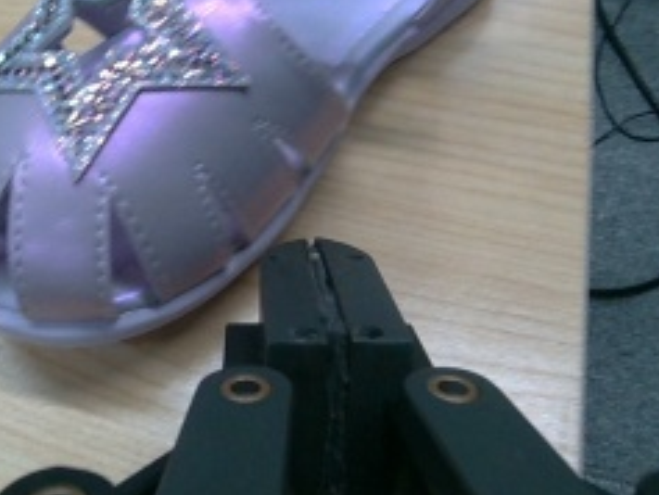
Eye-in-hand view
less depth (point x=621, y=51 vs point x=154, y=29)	point x=154, y=29
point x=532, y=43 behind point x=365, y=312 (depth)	9.2 cm
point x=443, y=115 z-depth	15.9 cm
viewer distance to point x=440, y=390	7.4 cm
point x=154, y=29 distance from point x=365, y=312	6.5 cm
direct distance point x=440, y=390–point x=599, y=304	83.2 cm
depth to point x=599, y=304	83.2 cm
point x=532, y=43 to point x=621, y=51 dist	101.0 cm
